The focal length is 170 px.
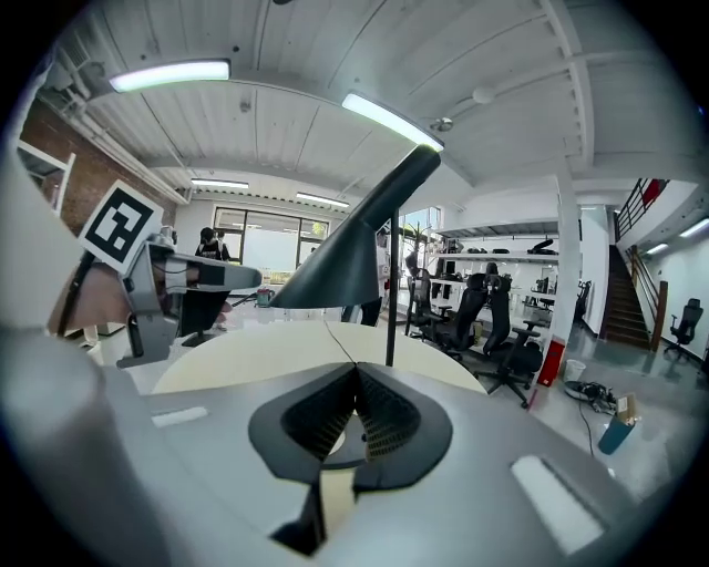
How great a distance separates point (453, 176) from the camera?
196.8 centimetres

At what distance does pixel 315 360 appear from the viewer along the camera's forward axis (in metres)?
0.454

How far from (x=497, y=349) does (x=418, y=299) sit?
38.31 inches

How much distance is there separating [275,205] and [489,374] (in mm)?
4434

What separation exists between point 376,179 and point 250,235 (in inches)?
109.36

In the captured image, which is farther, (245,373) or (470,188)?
(470,188)

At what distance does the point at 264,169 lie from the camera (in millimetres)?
2006

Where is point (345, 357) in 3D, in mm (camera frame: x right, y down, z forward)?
(-40, 223, 488)

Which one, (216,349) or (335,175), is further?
(335,175)

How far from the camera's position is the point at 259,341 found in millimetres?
509

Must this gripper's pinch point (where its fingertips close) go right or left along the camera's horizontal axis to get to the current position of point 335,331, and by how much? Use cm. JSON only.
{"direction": "left", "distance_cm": 8.9}

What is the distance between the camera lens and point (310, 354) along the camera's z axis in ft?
1.584

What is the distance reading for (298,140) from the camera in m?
1.534

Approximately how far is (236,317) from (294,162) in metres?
2.422

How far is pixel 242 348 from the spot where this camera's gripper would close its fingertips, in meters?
0.513

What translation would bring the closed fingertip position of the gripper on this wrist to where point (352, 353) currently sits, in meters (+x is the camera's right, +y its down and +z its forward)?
(-0.010, 0.168, 0.403)

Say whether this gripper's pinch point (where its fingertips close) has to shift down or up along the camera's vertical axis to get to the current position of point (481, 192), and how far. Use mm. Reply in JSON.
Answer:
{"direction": "up", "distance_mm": 1342}

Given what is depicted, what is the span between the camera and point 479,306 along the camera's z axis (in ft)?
4.104

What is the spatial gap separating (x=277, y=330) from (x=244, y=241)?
348.5 centimetres

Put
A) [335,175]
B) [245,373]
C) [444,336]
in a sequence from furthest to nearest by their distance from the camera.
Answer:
[335,175] → [444,336] → [245,373]

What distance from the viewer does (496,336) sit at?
3.516ft

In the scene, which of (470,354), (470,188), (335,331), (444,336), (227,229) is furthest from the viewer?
(227,229)

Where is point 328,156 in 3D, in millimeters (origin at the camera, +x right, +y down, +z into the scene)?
(-394, -1697, 1879)

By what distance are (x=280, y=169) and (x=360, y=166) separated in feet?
3.986

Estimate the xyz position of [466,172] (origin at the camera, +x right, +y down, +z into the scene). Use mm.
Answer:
(1458, -1510, 1757)

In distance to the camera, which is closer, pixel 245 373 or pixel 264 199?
pixel 245 373

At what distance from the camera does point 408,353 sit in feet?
1.703
